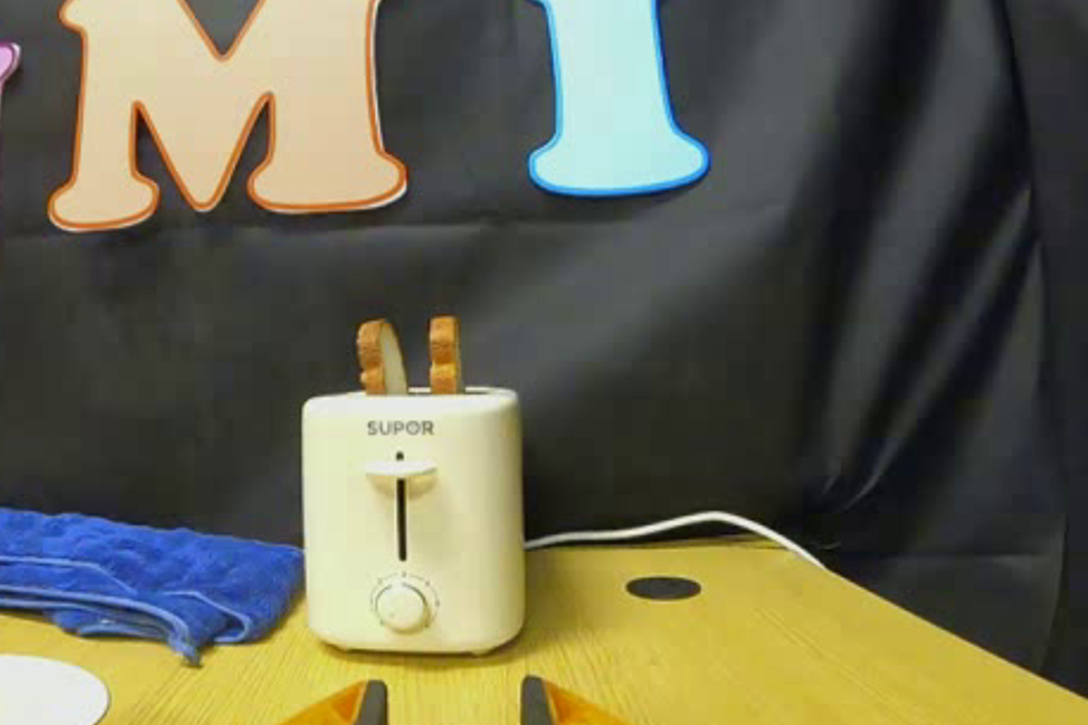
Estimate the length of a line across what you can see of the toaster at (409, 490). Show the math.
Actual size ≈ 12.8 cm
Edge pixels: (300, 494), (523, 486)
Apparent size = √((523 − 300)² + (494 − 486)²) = 223 px
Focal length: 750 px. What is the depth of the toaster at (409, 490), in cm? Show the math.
Distance = focal length × actual size ÷ apparent size = 750 × 12.8 ÷ 223 = 43.0 cm
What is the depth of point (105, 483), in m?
0.751
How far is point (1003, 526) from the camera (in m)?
0.591
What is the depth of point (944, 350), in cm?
61.5
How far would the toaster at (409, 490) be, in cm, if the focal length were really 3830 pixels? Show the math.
Distance = focal length × actual size ÷ apparent size = 3830 × 12.8 ÷ 223 = 219.8 cm
